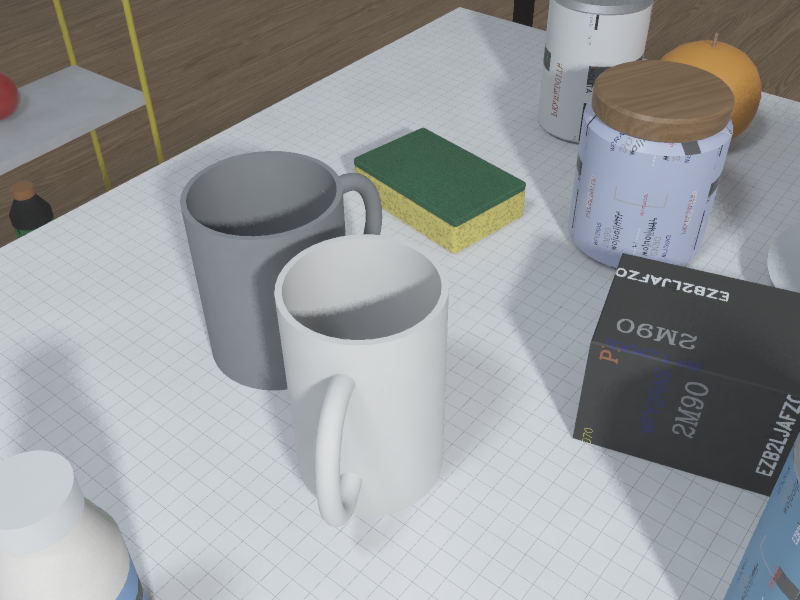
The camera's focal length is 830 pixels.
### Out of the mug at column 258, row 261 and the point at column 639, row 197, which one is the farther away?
The point at column 639, row 197

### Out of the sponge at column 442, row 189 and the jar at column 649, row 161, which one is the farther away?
The sponge

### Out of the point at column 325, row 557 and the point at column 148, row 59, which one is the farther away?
The point at column 148, row 59

